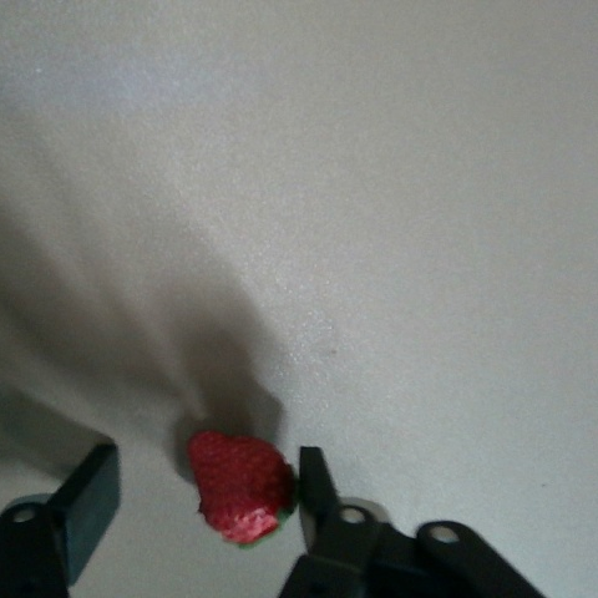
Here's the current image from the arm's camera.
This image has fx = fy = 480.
1. Could you tell me the width of the small red strawberry?
(A) 0.6 inches
(B) 1.1 inches
B
2. please estimate depth for the small red strawberry
(A) 3.1 inches
(B) 5.4 inches
B
